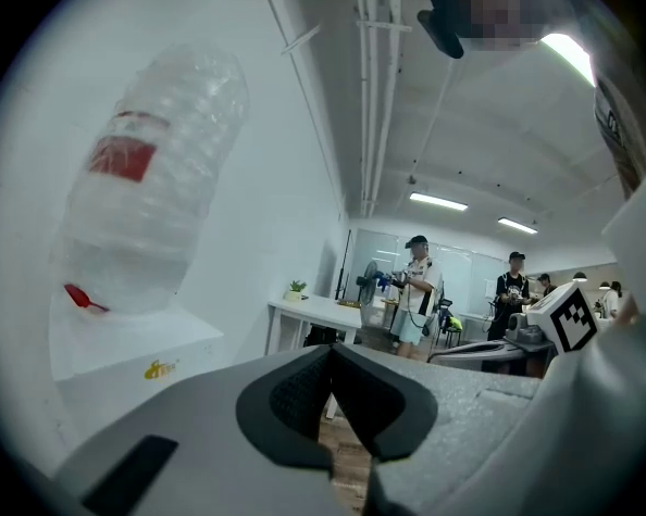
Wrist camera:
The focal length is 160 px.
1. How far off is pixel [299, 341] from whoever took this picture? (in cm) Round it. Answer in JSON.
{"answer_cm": 179}
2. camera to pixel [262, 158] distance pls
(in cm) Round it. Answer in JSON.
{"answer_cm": 72}
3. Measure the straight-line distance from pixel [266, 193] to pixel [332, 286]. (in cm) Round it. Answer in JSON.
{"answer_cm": 286}
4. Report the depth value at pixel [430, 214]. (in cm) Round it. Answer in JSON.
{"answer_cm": 398}
